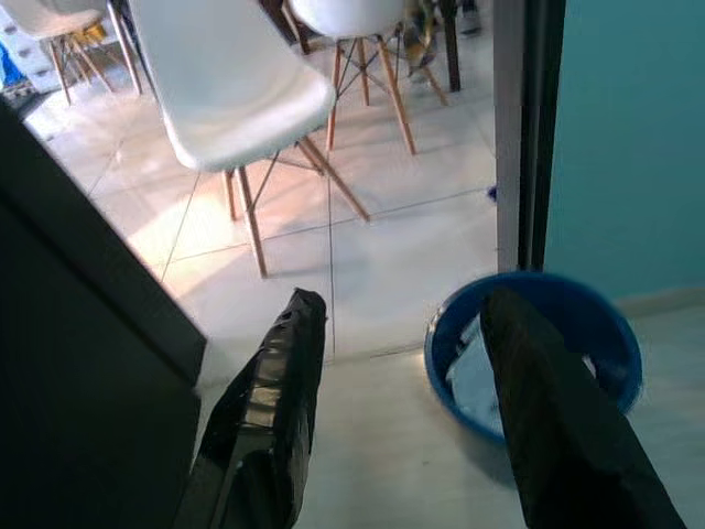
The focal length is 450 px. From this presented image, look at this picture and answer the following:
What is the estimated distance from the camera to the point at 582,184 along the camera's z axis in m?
0.700

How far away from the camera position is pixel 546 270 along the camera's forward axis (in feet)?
2.781

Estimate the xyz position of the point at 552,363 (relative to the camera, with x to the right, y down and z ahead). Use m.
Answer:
(0.033, 0.016, 0.076)

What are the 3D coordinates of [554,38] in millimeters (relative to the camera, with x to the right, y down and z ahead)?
(241, -275, 542)

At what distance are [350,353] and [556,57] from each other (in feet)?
2.429

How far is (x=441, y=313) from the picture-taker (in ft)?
2.385

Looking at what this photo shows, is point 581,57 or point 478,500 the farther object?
point 478,500

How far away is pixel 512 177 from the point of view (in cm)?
80.1

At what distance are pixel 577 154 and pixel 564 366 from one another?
67.1cm

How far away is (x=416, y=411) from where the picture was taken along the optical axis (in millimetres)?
933

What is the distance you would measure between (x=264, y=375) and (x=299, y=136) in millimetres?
1060

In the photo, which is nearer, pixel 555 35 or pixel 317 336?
pixel 317 336

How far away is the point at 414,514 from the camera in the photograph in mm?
815

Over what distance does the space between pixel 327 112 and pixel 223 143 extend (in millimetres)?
266

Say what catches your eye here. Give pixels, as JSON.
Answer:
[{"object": "bin", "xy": [595, 320]}]

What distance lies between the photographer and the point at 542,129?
640 mm

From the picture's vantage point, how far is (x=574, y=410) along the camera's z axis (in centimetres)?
6.8

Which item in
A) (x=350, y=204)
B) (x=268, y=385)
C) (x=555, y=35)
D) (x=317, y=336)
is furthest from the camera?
(x=350, y=204)
